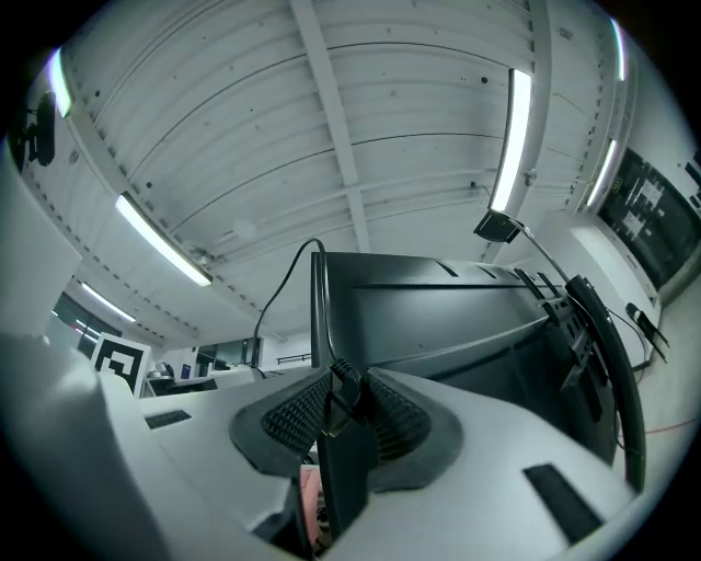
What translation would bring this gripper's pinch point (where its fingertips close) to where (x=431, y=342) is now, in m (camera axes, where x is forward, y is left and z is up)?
(0.088, -0.110, -0.018)

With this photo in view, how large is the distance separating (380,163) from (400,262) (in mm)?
1281

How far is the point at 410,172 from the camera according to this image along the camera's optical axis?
4.055 ft

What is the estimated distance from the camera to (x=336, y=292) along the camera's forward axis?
23.8 cm

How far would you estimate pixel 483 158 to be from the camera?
3.593 feet

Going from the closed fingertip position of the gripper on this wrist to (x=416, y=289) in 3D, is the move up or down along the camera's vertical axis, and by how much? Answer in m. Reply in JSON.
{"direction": "up", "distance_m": 0.049}

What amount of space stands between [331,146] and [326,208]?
1.767 feet

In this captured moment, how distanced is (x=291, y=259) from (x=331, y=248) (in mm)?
480

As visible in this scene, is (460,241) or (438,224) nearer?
(438,224)

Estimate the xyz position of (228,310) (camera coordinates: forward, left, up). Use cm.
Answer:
(241.6, 206.6, -39.5)

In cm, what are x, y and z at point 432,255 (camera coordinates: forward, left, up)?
(213.2, -112.1, 43.3)

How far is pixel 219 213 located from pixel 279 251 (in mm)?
727

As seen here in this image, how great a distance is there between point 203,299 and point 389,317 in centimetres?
301.9

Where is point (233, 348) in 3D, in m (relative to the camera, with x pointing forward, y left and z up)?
(3.883, 3.239, -1.711)

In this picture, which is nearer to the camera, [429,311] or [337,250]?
[429,311]

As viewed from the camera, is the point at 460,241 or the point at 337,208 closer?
the point at 337,208

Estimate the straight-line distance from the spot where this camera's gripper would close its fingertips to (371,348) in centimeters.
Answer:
8.2

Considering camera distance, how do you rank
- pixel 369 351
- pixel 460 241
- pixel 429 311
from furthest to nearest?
pixel 460 241 → pixel 429 311 → pixel 369 351

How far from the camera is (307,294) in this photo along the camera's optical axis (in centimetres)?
243.9

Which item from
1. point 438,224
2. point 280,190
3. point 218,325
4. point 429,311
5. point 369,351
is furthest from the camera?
point 218,325

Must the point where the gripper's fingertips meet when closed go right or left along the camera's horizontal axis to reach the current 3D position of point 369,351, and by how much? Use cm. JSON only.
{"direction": "right", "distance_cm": 2.8}

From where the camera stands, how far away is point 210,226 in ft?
4.27

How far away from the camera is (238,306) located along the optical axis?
7.064 ft

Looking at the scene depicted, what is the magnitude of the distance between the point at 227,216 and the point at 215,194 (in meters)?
0.24

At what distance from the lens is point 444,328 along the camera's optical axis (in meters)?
0.21

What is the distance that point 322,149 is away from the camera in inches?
40.27

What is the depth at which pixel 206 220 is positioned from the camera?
1243 mm
